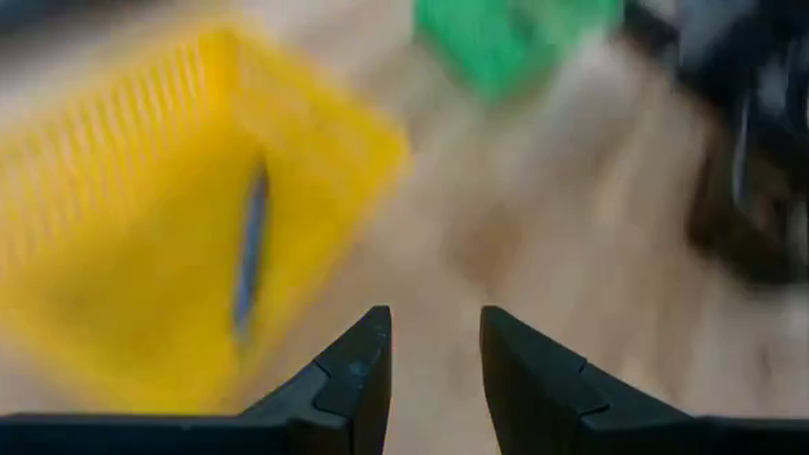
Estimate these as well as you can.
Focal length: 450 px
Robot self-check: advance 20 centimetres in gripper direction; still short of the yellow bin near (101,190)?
No
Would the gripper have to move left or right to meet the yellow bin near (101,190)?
left
